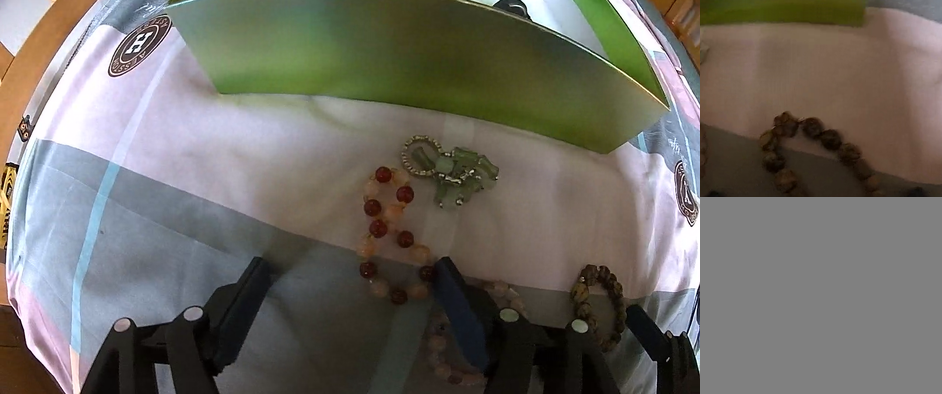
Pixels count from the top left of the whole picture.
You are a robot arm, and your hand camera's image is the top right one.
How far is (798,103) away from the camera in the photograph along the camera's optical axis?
0.134m

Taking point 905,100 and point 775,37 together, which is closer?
point 905,100

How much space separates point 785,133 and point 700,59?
0.304 ft

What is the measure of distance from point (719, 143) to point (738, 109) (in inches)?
0.93

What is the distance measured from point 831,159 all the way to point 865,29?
98 mm

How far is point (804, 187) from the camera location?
10.9cm

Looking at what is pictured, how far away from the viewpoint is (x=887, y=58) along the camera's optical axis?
0.148 meters

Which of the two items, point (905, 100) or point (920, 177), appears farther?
point (905, 100)

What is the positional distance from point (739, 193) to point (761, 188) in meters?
0.013

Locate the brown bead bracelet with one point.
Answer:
(823, 178)

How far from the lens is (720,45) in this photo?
0.163m

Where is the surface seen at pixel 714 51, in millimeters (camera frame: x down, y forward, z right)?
(-37, 161, -80)

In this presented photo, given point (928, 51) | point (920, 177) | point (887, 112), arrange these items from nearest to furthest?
point (920, 177)
point (887, 112)
point (928, 51)

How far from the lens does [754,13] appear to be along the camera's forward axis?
16.4cm

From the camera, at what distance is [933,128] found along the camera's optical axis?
0.396 feet

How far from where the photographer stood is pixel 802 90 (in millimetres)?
138

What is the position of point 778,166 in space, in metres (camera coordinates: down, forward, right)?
(0.035, 0.113, -0.022)

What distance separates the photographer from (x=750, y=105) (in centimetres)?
13.5
